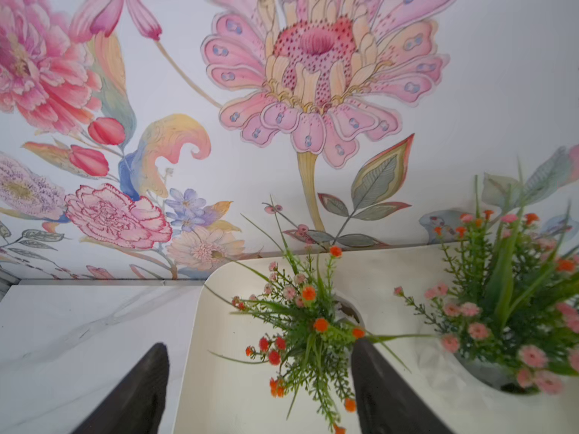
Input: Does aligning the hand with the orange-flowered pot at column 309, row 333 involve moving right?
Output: Yep
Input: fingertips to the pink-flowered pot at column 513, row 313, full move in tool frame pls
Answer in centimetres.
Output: Right 17.6 cm, down 4.5 cm, forward 6.7 cm
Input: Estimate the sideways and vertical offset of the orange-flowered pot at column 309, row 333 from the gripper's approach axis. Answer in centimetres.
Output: Right 4.0 cm, down 7.3 cm
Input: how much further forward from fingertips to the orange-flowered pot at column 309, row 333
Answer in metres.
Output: 0.074 m
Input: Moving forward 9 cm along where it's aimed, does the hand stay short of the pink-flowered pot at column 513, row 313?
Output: Nope
